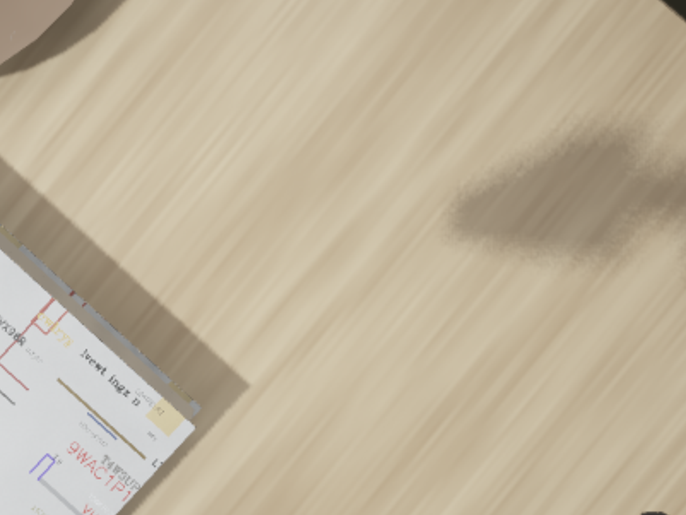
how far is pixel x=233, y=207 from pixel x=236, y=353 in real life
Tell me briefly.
Looks like 0.051 m.
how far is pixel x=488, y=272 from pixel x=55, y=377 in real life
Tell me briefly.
Looks like 0.151 m.
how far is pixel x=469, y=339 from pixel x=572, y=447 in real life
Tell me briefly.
Looks like 0.053 m.
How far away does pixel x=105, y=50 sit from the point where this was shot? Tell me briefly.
Approximately 0.245 m.
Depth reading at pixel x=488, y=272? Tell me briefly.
About 0.264 m.
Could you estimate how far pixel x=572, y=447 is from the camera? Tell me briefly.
About 0.270 m from the camera.
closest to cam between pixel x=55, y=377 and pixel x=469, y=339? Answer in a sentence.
Pixel x=55, y=377 is closer to the camera.
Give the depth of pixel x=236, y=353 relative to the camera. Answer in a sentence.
I'd say 0.255 m.
